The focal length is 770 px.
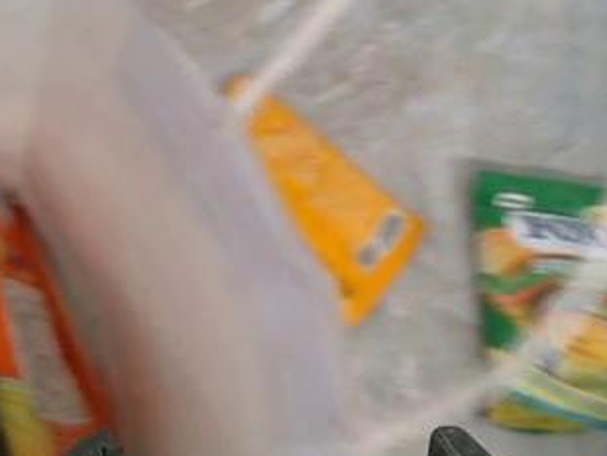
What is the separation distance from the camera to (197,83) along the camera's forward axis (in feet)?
0.63

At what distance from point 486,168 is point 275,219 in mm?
361

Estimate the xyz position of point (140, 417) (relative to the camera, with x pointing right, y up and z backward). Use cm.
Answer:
(-6.7, -7.8, -31.5)

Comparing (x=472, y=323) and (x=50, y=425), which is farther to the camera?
(x=472, y=323)

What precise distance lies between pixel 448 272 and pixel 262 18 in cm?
20.4

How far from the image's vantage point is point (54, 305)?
1.039 ft

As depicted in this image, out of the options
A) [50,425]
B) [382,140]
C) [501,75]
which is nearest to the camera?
[50,425]

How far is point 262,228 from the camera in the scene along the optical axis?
208 mm

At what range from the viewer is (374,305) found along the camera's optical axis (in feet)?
1.55

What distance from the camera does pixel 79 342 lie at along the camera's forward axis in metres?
0.34

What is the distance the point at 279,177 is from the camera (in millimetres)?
445

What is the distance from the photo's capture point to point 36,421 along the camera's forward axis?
251 mm

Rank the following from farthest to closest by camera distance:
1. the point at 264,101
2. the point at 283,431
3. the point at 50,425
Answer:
the point at 264,101 → the point at 50,425 → the point at 283,431

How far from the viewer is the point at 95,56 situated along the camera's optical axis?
0.711ft

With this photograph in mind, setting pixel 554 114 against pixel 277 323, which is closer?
pixel 277 323

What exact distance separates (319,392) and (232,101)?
30.0 centimetres

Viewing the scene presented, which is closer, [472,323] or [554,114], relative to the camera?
[472,323]

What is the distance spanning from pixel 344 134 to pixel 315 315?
0.31 m

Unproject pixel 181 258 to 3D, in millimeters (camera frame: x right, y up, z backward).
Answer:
(-40, -10, -251)

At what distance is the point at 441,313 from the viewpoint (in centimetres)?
49.1

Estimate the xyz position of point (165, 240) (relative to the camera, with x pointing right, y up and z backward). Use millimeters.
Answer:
(-46, -4, -254)

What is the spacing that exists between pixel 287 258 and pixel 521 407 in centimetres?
31.0

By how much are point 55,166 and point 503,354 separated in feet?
0.98
